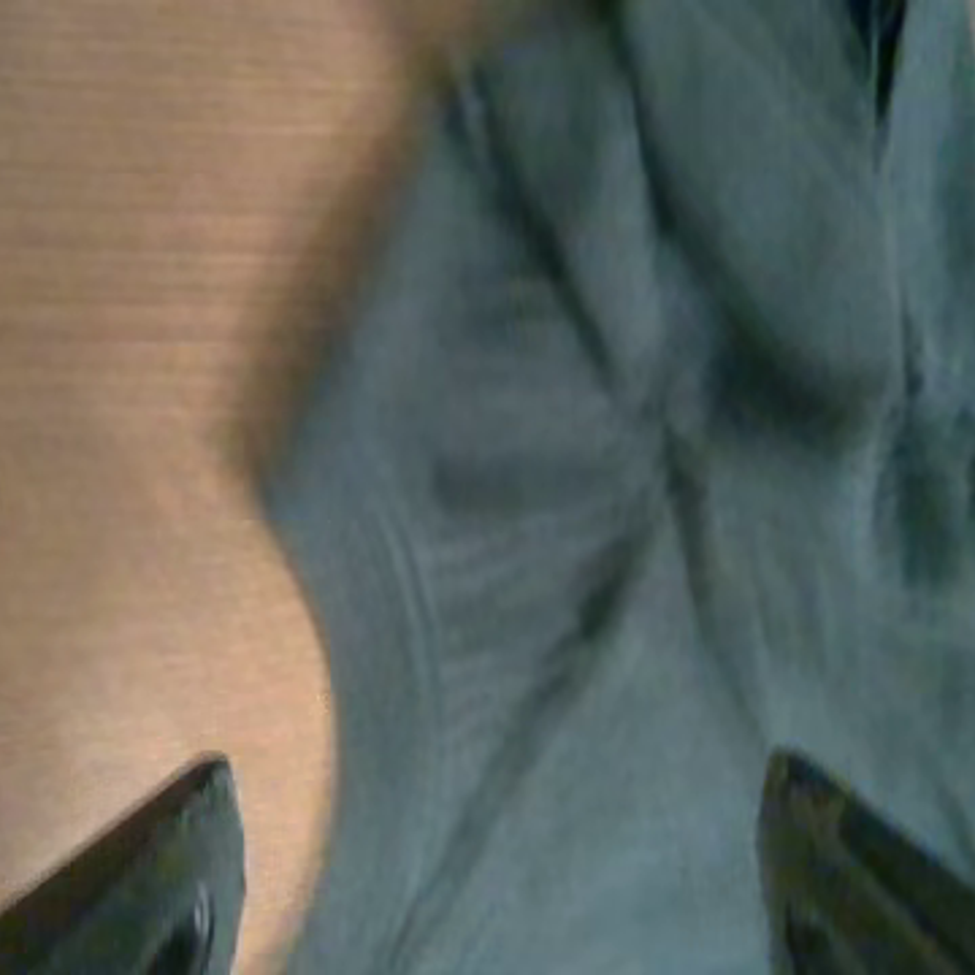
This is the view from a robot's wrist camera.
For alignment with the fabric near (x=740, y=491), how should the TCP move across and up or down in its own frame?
61mm to the right and 30mm down
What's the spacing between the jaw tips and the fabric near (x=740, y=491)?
153mm
